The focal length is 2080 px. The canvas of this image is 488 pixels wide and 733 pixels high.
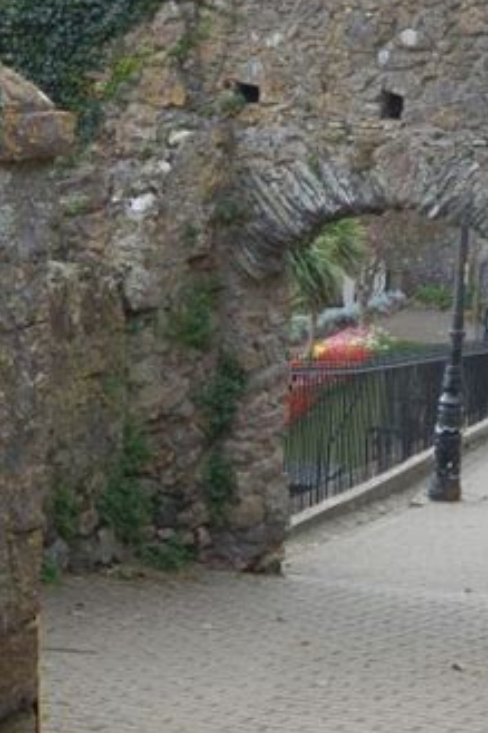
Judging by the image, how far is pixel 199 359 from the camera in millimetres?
13944

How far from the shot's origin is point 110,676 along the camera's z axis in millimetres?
10925

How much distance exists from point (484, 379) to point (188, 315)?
1339cm

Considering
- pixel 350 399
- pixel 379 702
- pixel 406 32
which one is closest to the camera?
pixel 379 702

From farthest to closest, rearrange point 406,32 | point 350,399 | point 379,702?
point 350,399 → point 406,32 → point 379,702

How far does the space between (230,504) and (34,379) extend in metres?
6.42

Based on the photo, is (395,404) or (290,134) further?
(395,404)

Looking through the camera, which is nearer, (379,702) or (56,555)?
(379,702)

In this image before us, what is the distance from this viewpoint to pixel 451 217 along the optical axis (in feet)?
42.2

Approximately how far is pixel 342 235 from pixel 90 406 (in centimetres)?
1226

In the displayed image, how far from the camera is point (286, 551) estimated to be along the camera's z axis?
1630cm

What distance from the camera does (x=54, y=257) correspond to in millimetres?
13584

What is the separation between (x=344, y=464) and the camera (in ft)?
65.5

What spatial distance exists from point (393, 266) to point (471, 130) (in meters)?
25.8

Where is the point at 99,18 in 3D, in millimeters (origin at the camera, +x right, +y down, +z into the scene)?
(-966, -2317, 13815)

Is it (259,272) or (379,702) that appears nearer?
(379,702)

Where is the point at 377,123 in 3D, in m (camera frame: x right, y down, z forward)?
(0.84, -1.53, 13.04)

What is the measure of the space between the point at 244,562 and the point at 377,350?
14.4 m

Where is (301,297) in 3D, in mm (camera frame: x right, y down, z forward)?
(679, -810, 24370)

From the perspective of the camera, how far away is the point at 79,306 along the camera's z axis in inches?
515

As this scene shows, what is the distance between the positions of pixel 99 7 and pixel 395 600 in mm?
4422

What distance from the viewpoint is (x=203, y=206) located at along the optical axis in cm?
1367

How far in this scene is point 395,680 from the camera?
1143 cm
